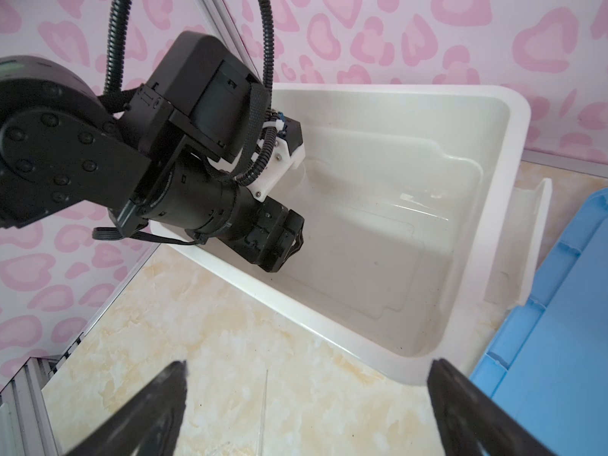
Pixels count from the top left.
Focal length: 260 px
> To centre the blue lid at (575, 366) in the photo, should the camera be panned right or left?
Right.
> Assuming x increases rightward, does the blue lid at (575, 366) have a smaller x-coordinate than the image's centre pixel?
No.
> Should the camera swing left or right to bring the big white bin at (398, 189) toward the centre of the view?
Right.
